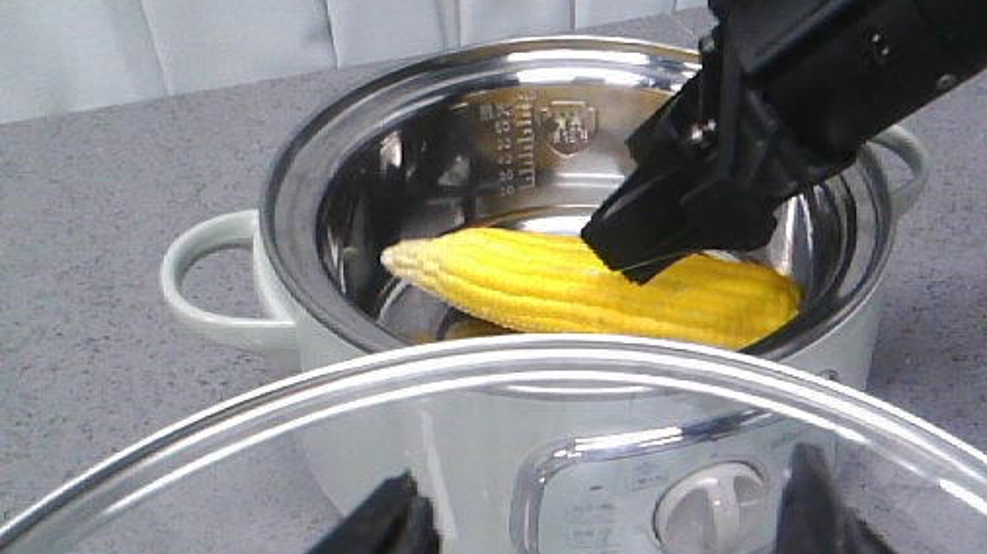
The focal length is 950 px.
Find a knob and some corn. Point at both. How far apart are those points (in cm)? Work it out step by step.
Knob: at (709, 512), depth ≈ 30.7 cm
Corn: at (527, 281), depth ≈ 36.6 cm
Difference across the image ≈ 10.1 cm
Depth difference = 36.6 - 30.7 = 5.9 cm
Straight-line distance = √(difference across the image² + depth difference²) = √(10.1² + 5.9²) = 11.7 cm
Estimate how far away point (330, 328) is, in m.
0.299
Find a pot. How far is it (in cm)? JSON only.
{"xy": [500, 131], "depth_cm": 45.0}
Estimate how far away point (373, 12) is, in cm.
69.1
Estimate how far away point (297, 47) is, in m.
0.685
